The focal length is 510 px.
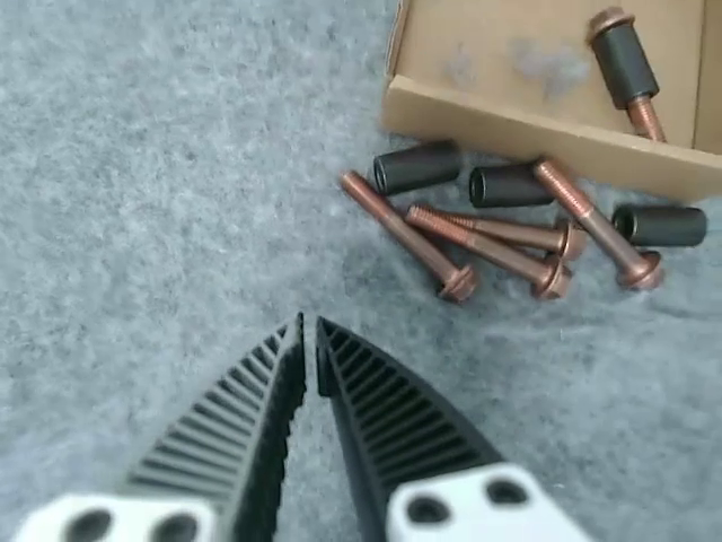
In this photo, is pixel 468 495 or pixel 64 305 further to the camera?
pixel 64 305

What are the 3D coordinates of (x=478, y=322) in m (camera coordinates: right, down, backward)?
(0.053, 0.020, -0.225)

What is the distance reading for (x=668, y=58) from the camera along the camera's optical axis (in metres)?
0.268

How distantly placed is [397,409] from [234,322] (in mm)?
136

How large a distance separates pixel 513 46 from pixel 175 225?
0.193 meters

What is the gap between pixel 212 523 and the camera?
72 millimetres

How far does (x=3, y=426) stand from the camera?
211mm

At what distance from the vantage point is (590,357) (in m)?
0.223

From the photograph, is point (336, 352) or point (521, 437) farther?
point (521, 437)

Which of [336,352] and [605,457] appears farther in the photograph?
[605,457]

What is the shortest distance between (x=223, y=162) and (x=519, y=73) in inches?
6.13

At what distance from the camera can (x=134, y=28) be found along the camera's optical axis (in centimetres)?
26.3

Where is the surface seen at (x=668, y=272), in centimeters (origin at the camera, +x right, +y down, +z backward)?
(14.2, -0.2, -23.4)

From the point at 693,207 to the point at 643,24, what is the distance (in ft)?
0.354

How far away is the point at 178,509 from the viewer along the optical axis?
2.86 inches

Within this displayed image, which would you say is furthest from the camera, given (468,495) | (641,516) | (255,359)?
(641,516)

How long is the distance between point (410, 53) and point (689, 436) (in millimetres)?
220

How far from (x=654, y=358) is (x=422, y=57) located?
0.593ft

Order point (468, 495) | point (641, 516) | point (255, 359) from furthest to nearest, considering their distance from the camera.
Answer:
point (641, 516) → point (255, 359) → point (468, 495)

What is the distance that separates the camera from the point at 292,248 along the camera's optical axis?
0.229 m

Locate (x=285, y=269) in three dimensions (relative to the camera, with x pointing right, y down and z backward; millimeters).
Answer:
(-33, -3, -227)

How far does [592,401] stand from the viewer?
219 millimetres

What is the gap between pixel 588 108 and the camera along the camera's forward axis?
25.7 cm
